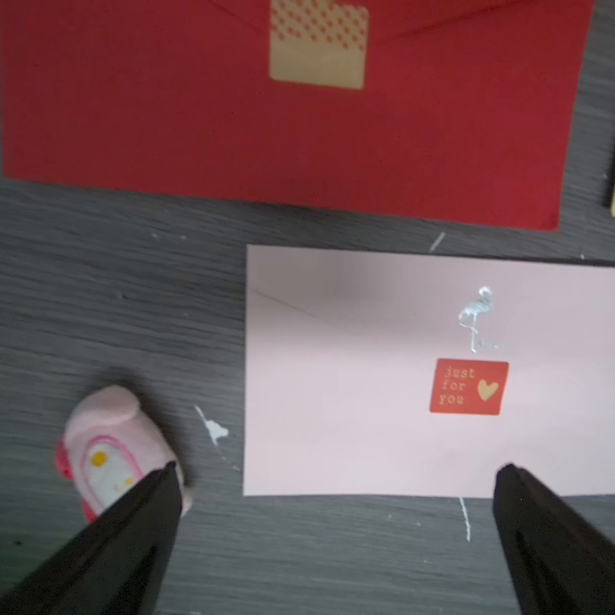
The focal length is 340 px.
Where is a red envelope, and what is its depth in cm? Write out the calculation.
Position in the image: (142, 99)
Edges: (1, 115), (571, 115)
Apparent size = 571 − 1 = 570 px
Real size ≈ 22.2 cm
Distance from the camera = focal length × real size / apparent size = 340 × 22.2 / 570 = 13.2 cm
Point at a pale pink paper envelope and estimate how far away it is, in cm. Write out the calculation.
Position in the image: (354, 327)
Edges: (482, 496), (488, 260)
Apparent size = √((488 − 482)² + (496 − 260)²) = 236 px
Real size ≈ 11.2 cm
Distance from the camera = focal length × real size / apparent size = 340 × 11.2 / 236 = 16.1 cm
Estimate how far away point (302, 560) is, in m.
0.172
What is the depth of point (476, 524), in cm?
17.7
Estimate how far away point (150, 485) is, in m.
0.086
